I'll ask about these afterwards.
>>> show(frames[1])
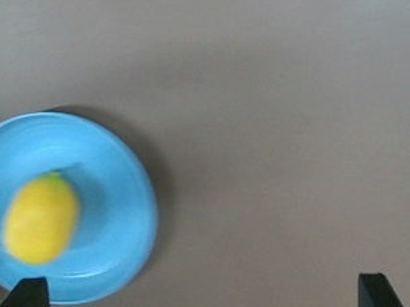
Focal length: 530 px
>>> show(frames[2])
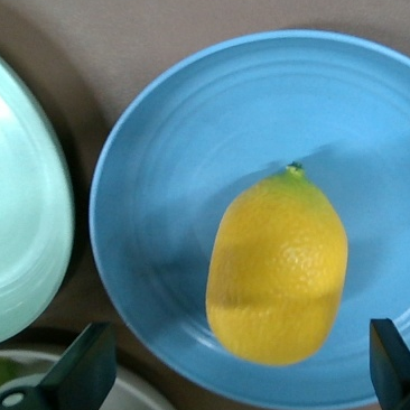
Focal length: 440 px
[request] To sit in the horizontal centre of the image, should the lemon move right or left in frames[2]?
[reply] left
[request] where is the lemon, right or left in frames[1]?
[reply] left
